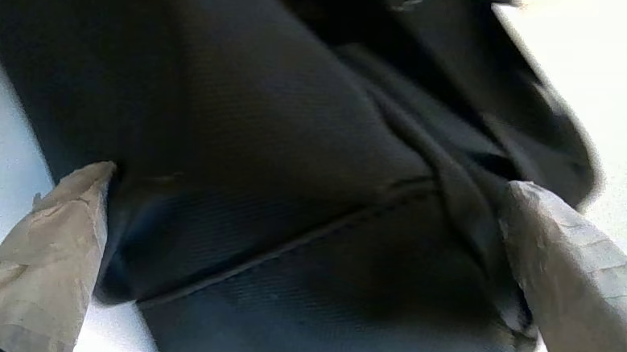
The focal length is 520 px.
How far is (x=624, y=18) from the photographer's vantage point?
0.64 meters

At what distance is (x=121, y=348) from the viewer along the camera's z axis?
2.196 ft

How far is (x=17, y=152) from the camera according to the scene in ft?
2.01

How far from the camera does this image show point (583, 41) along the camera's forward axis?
2.151 ft
